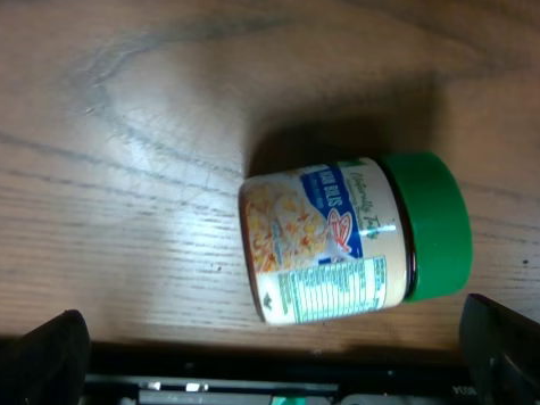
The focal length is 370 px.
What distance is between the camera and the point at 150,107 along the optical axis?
0.167 m

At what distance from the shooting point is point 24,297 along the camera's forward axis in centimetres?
21.1

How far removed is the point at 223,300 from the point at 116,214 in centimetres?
8.2

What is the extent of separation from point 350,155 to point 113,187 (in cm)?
12.1

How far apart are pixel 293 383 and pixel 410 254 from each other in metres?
0.151

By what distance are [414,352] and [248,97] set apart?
0.214 meters

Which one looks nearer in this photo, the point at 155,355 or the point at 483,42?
the point at 483,42

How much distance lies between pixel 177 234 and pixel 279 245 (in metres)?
0.085

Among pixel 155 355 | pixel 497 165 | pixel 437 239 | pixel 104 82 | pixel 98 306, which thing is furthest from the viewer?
pixel 155 355

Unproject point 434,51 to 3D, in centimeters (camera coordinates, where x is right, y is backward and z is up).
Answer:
(7.5, -16.7, 6.8)

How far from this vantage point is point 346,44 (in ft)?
0.533

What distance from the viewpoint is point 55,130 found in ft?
0.552

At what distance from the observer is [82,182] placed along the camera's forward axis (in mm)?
181

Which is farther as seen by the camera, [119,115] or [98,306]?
[98,306]

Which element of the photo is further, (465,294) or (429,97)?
(465,294)

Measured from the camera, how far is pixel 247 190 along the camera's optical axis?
0.487 feet

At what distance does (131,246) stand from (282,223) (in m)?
0.105

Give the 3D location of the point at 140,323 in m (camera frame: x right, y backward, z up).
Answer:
(-0.081, -0.229, -0.076)

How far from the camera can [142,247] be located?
203 mm

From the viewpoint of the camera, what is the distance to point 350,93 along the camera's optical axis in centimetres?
17.3

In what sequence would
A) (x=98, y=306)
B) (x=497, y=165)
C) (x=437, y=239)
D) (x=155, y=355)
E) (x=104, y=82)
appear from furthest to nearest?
1. (x=155, y=355)
2. (x=98, y=306)
3. (x=497, y=165)
4. (x=104, y=82)
5. (x=437, y=239)

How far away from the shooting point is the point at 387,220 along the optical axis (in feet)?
0.448

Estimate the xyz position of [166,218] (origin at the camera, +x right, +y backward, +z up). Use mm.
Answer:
(-55, -195, -9)
